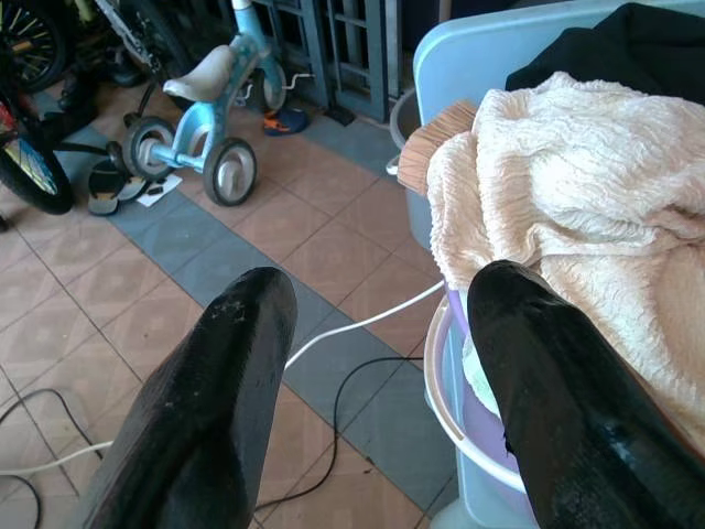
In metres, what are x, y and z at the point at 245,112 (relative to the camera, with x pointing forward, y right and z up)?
(1.343, -0.345, 0.461)

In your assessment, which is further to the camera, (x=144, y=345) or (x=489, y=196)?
(x=144, y=345)

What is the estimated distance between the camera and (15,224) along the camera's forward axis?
1189 millimetres

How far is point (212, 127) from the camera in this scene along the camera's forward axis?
3.483 feet

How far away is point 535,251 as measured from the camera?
23.8 centimetres

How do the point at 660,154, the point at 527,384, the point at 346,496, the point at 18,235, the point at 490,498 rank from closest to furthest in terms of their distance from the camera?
1. the point at 527,384
2. the point at 660,154
3. the point at 490,498
4. the point at 346,496
5. the point at 18,235

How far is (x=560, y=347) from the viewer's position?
0.218 feet

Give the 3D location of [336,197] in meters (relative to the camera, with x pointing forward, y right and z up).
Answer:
(1.106, -0.054, 0.165)

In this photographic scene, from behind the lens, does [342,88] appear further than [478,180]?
Yes

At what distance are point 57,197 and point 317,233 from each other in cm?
70.8

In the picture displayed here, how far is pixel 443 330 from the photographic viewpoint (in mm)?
363

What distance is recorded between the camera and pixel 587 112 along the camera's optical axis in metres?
0.240

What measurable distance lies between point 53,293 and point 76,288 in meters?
0.058

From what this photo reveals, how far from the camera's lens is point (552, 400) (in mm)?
66

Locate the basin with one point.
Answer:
(456, 387)

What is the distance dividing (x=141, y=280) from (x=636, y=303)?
1040mm

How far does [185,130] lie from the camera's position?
1.083 m

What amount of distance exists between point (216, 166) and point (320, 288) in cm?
36.6
